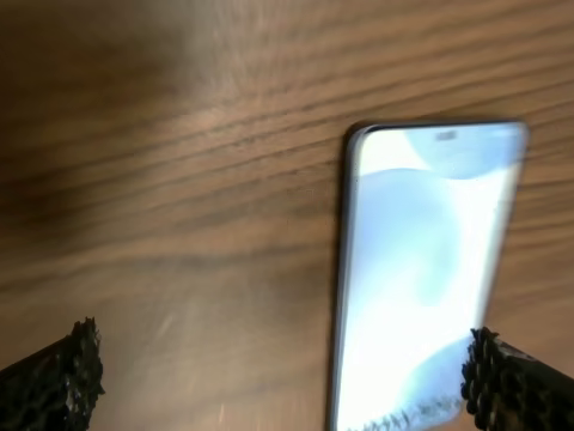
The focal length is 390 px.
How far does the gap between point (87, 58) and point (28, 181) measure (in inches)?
1.46

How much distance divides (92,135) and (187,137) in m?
0.025

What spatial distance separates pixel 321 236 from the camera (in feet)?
0.473

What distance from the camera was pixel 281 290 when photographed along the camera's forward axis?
14.7 cm

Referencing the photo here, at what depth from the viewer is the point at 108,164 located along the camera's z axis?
11.1 cm

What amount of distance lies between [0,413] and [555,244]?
0.743 feet

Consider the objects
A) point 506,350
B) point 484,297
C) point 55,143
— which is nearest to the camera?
point 506,350

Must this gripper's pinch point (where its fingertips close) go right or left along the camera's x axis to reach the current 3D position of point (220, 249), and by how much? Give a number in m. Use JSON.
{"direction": "left", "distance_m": 0.022}

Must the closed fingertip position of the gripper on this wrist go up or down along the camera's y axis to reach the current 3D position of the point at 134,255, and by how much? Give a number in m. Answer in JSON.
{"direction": "up", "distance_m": 0.021}

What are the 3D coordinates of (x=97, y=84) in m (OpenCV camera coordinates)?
(-0.050, -0.035, 0.103)

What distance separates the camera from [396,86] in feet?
0.436

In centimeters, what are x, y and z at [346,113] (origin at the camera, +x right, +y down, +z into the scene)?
(2.0, -3.4, 13.0)

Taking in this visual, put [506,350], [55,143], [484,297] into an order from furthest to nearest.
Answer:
[484,297], [55,143], [506,350]

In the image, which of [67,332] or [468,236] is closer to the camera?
[67,332]

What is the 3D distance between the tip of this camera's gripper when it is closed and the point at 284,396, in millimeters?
85

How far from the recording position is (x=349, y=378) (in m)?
0.172

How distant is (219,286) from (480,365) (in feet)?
0.275

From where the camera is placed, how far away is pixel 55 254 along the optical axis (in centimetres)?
11.4

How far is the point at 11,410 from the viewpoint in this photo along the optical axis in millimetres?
66

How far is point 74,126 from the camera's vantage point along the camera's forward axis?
104mm

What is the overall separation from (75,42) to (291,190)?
0.244ft

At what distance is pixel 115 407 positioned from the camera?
0.140 meters

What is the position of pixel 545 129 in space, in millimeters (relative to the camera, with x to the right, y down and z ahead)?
(110, -36, 164)

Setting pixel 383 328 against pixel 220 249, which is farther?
pixel 383 328

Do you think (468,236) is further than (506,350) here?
Yes

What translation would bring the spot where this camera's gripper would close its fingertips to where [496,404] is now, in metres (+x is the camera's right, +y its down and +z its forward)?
(0.047, 0.008, -0.010)

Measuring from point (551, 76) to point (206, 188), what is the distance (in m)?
0.144
